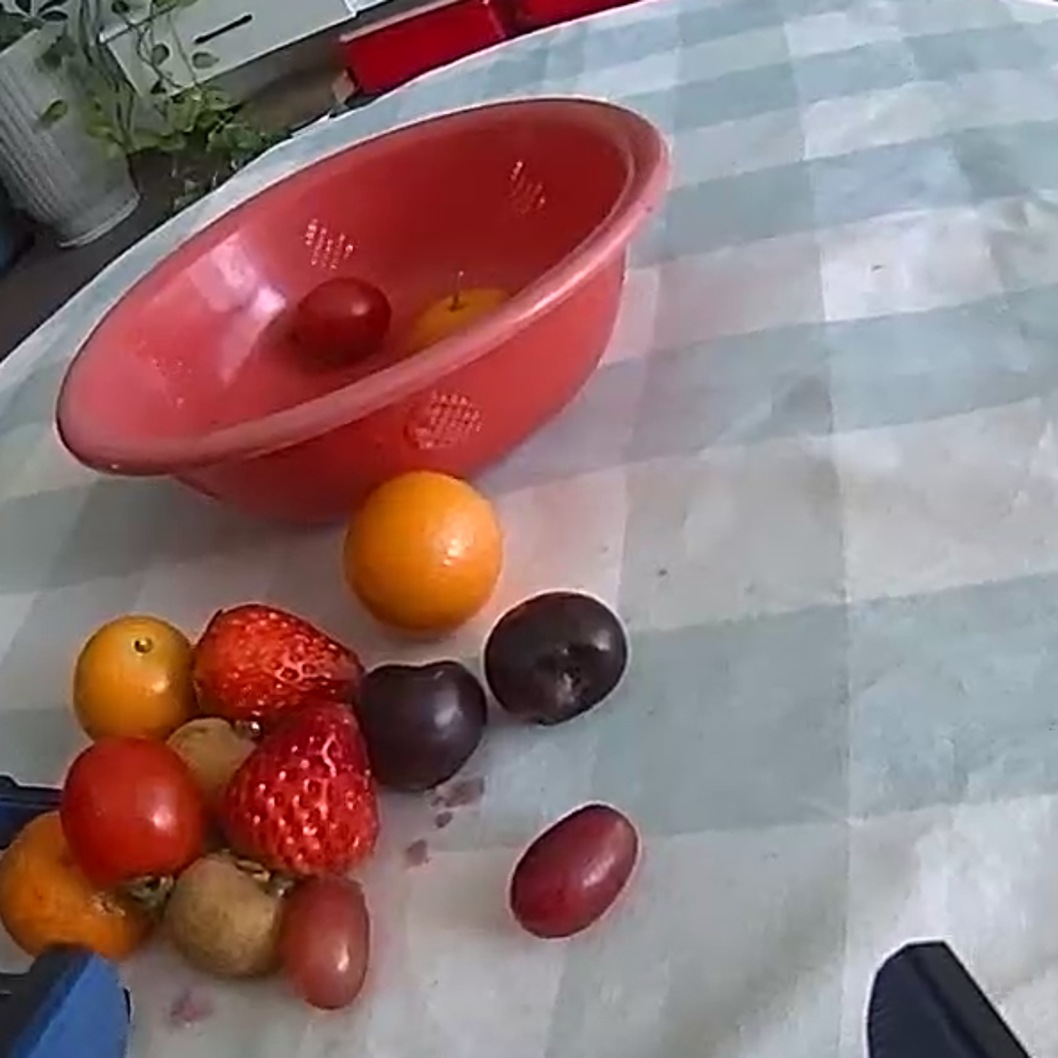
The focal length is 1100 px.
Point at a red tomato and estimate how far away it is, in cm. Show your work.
Position in the image: (134, 813)
Opposite edges: (120, 738), (143, 875)
Size in the image = √((143 − 120)² + (875 − 738)²) = 139 px
Actual size ≈ 2.9 cm
Distance = focal length × actual size / size in the image = 1100 × 2.9 / 139 = 22.9 cm
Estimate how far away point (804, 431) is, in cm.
26.3
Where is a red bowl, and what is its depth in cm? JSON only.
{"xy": [531, 202], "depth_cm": 35.1}
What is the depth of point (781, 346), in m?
0.29
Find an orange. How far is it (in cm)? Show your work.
Position in the image: (421, 540)
Opposite edges: (423, 472), (423, 634)
Size in the image = 634 − 472 = 162 px
Actual size ≈ 3.8 cm
Distance = focal length × actual size / size in the image = 1100 × 3.8 / 162 = 25.8 cm
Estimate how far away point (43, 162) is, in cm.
206.2
